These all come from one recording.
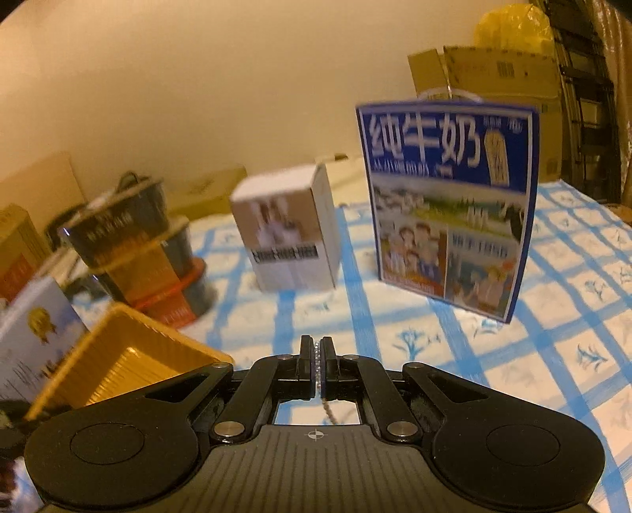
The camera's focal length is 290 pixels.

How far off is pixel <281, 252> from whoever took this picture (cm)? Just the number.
46.3
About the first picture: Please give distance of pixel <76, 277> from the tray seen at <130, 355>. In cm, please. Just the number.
49.2
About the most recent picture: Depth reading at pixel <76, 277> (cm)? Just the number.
63.5
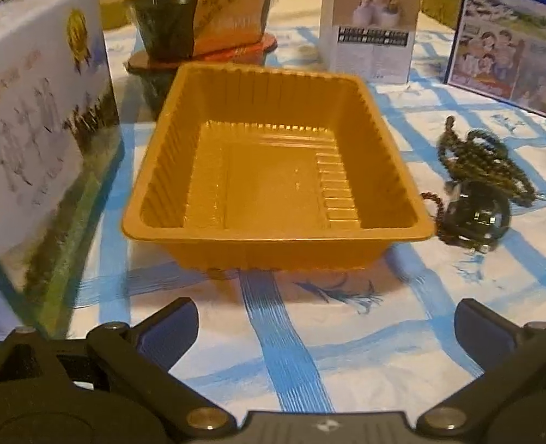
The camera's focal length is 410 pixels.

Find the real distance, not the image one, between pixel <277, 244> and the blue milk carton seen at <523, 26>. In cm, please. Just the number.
54.1
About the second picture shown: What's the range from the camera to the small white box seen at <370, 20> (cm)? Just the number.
53.3
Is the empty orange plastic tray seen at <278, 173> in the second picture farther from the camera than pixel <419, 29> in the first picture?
No.
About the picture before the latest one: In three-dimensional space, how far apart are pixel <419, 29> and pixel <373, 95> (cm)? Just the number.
36.8
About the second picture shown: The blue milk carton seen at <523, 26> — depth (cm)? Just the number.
48.6
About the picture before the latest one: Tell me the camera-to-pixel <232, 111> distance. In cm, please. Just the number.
103.0
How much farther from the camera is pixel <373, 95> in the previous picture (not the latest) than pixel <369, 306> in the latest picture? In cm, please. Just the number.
71.8
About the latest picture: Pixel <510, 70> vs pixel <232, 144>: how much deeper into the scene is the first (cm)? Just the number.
9.9
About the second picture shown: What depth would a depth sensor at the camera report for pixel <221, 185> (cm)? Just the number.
39.1
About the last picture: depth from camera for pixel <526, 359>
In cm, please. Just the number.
7.1
